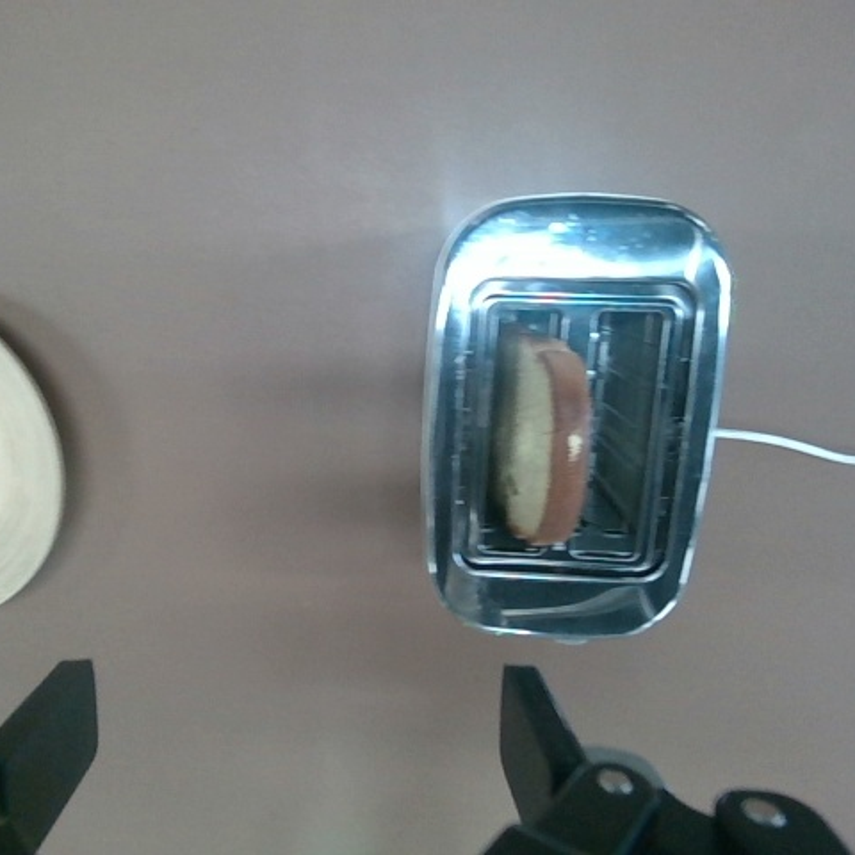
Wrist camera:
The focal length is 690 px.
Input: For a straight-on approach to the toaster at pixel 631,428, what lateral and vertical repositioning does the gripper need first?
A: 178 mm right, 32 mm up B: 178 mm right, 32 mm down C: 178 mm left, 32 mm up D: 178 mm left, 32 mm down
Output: A
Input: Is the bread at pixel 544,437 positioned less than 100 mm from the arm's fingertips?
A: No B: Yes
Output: A
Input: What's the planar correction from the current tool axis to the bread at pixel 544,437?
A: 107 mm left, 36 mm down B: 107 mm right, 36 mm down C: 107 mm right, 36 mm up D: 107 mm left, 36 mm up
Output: C
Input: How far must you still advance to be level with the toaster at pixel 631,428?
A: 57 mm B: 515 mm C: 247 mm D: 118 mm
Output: C
